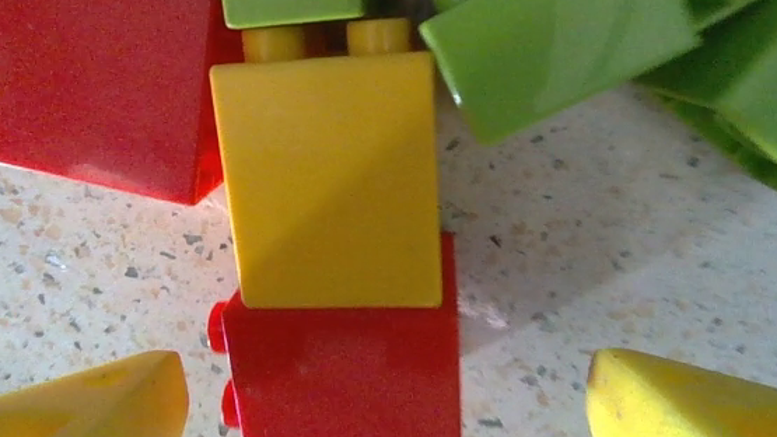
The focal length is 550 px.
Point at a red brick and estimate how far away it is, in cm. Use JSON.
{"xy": [349, 387], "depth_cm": 8.9}
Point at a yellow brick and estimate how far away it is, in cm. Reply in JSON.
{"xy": [335, 177], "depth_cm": 8.0}
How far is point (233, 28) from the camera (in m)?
0.080
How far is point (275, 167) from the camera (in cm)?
8.0
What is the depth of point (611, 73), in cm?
7.2
